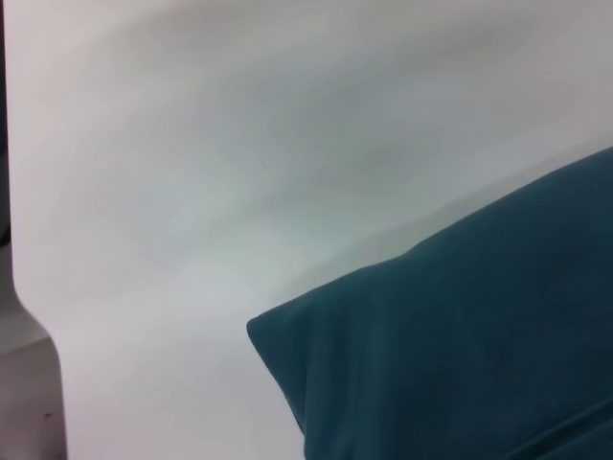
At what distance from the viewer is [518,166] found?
27.3 centimetres

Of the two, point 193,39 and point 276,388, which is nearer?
point 276,388

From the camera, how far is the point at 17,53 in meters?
0.416

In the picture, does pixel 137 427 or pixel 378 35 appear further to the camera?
pixel 378 35

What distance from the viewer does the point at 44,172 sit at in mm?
353

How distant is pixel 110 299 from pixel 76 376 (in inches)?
1.57

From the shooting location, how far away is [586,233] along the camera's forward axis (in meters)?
0.235

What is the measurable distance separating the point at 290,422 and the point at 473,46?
0.214 meters

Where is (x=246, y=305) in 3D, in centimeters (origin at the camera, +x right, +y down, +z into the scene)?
(-3.1, 3.5, 27.7)

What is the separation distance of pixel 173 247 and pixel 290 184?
6.9 cm

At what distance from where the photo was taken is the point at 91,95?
1.226 feet

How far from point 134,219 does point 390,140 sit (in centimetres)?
14.5

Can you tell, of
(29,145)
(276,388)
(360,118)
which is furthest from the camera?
(29,145)

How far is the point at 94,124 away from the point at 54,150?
2.9cm

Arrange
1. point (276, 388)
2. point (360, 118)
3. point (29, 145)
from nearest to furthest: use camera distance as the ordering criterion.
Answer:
1. point (276, 388)
2. point (360, 118)
3. point (29, 145)

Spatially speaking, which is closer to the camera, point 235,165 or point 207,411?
point 207,411

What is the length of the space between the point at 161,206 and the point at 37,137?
0.373 feet

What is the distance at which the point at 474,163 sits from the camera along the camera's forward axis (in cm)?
28.0

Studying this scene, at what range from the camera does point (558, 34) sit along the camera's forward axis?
0.990ft

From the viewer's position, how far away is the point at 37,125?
375 millimetres

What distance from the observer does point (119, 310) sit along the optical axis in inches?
11.60

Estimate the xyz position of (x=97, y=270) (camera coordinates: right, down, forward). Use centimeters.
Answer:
(-11.4, 2.0, 30.9)

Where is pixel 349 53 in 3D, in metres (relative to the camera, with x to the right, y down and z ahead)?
(0.021, -0.103, 0.335)
